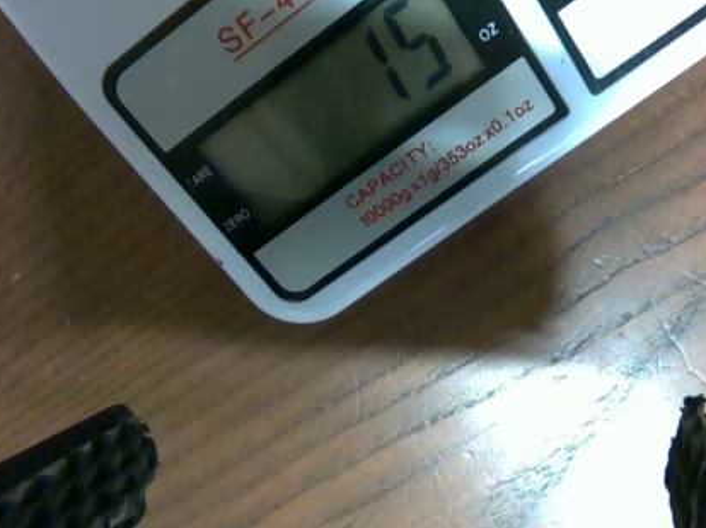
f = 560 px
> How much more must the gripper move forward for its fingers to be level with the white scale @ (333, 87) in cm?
3.4 cm.
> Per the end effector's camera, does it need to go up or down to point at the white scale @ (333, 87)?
Up, in the camera frame.
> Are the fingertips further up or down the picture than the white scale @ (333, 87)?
The fingertips are further down in the picture.
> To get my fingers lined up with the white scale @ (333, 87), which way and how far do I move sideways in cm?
It comes to 1.4 cm to the left.
